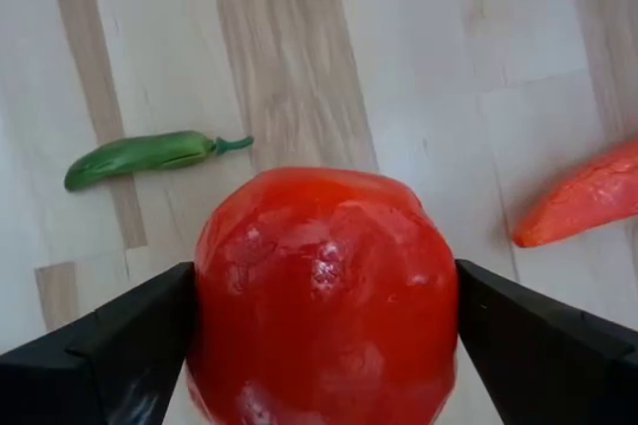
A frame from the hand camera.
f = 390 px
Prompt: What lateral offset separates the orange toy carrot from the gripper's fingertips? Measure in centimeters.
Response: right by 8.9 cm

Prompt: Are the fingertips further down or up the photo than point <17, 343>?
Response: up

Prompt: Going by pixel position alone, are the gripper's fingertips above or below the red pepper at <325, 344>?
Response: above

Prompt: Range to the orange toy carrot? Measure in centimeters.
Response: 11.8 cm

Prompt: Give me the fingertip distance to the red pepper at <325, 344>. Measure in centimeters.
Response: 3.3 cm

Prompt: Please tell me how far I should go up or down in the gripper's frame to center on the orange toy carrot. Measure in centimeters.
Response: up by 2.1 cm

